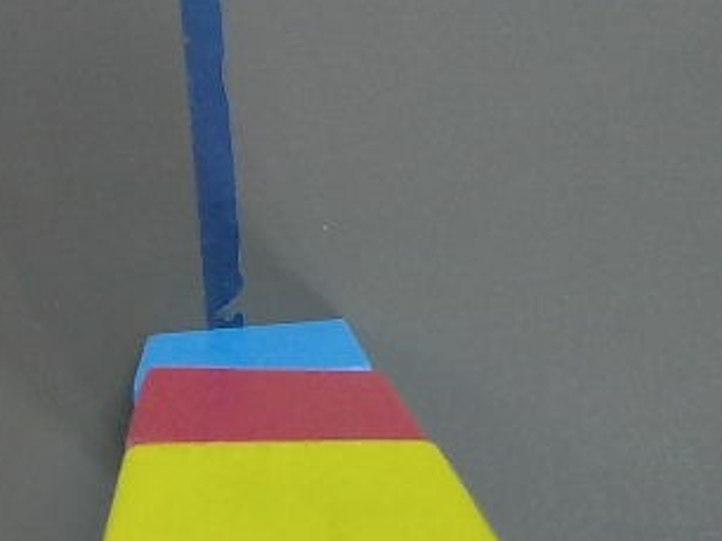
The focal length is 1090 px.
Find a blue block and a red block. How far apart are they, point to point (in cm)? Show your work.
Blue block: pixel (300, 343), depth ≈ 24.7 cm
Red block: pixel (192, 405), depth ≈ 19.3 cm
Offset in the image plane ≈ 2.4 cm
Depth offset = 24.7 - 19.3 = 5.4 cm
Distance = √(offset in the image plane² + depth offset²) = √(2.4² + 5.4²) = 5.9 cm
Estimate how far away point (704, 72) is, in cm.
26.5
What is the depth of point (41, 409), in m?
0.27
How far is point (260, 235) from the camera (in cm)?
27.0
